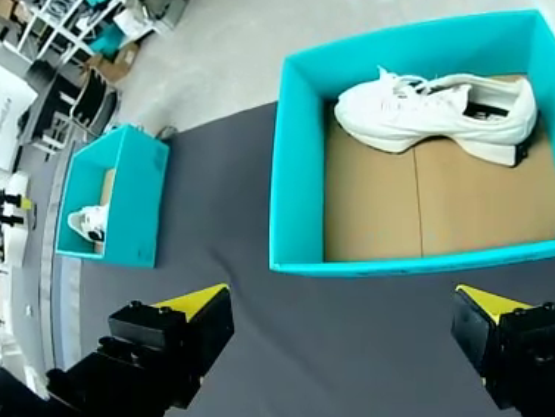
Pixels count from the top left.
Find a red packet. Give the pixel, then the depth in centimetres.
I can't see the red packet here.
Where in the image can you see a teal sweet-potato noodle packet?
This photo doesn't show any teal sweet-potato noodle packet.
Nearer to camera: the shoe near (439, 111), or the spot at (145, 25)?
the shoe near (439, 111)
